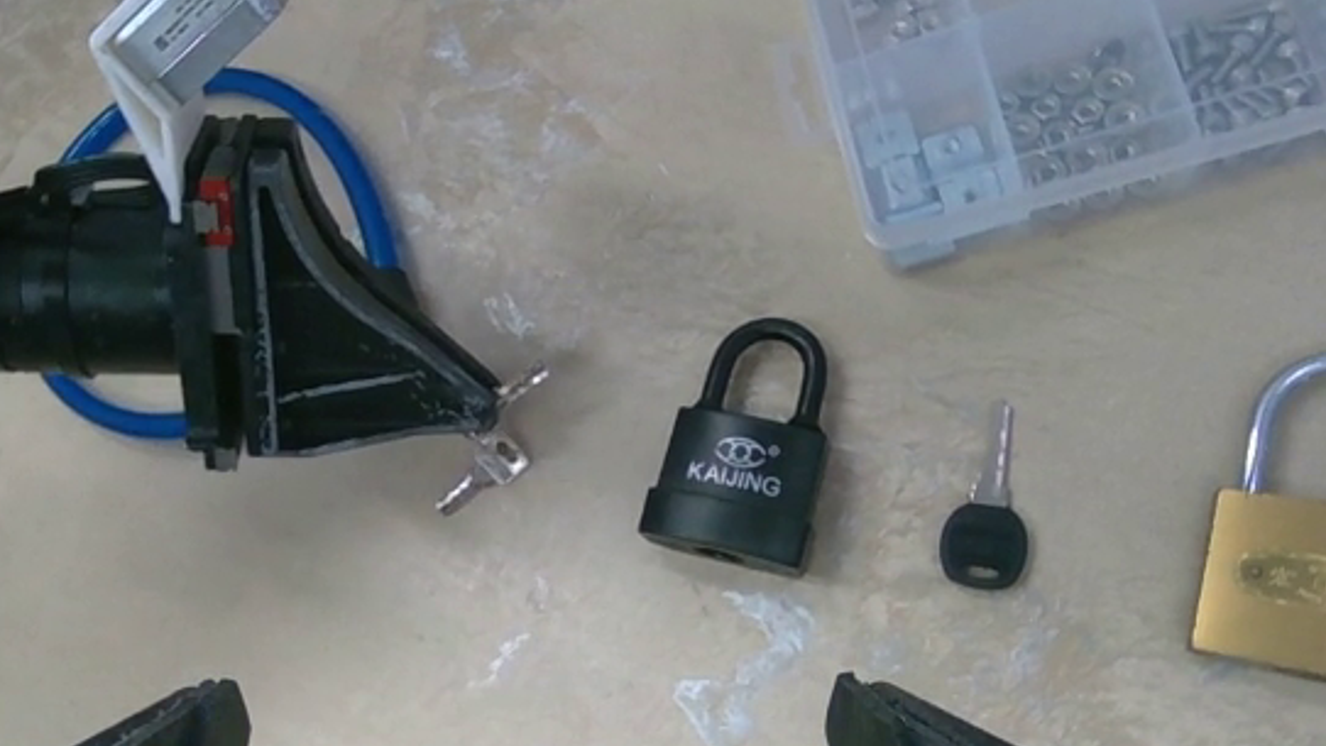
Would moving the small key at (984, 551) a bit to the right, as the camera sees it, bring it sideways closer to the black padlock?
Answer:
no
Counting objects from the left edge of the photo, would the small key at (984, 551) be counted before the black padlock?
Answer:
no
